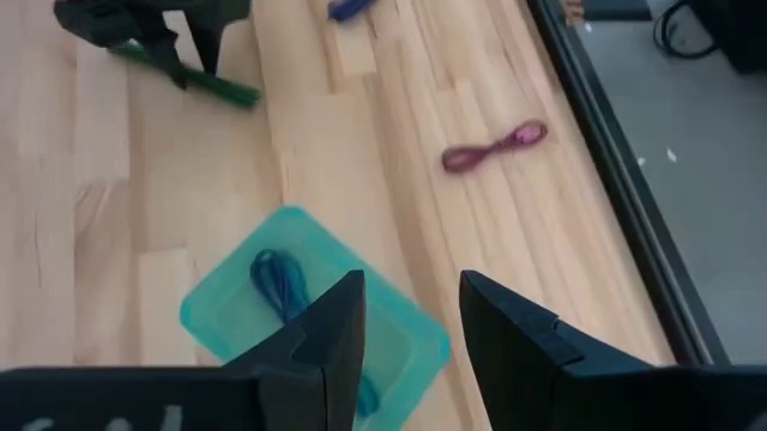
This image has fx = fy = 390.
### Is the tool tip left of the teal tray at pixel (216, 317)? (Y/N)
N

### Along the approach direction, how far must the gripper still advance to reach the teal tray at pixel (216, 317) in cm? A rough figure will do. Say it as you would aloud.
Twenty centimetres

